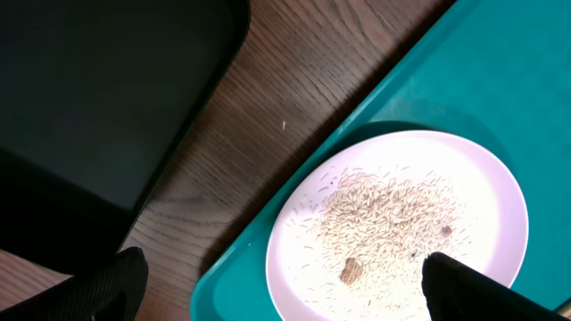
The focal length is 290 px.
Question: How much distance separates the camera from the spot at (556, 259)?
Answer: 24.1 cm

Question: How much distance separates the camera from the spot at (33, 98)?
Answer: 17.2 cm

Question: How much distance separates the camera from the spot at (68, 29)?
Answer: 16.3 cm

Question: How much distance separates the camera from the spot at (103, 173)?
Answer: 18.9 cm

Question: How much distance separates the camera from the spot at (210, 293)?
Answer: 21.7 cm

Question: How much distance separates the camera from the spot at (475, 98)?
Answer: 19.4 cm

